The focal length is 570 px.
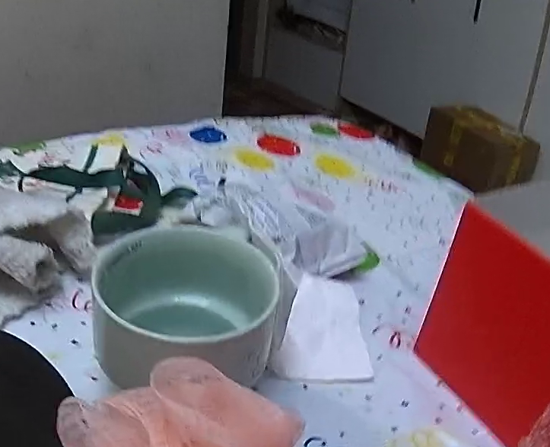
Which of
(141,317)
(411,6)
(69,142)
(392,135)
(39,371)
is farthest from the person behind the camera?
(392,135)

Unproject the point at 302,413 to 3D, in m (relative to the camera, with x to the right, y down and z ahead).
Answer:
(0.017, 0.101, 0.295)

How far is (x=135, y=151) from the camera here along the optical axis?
0.548 m

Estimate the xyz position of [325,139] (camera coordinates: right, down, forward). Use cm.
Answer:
(5.8, -9.6, 64.5)

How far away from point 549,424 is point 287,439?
6.86 inches

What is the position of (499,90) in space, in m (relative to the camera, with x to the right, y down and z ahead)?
(0.898, -0.547, 2.103)

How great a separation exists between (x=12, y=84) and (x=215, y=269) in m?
1.029

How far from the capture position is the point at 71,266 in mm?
373

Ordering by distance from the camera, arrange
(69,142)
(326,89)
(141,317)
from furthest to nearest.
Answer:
(326,89), (69,142), (141,317)

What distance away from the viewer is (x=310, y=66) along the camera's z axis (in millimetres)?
3000

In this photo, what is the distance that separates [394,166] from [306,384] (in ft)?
1.170

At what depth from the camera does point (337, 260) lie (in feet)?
1.303

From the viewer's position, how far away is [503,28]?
79.22 inches

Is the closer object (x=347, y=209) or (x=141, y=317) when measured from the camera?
(x=141, y=317)

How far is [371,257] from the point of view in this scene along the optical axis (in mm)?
443

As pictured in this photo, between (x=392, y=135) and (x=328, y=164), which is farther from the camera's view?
(x=392, y=135)

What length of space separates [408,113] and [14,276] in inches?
94.15

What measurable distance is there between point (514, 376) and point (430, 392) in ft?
0.187

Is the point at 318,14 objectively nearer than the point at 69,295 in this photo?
No

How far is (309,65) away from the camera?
3000 millimetres

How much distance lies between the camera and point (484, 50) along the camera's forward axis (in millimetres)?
2107

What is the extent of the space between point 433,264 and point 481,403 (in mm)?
160

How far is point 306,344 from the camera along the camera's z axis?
0.338 m
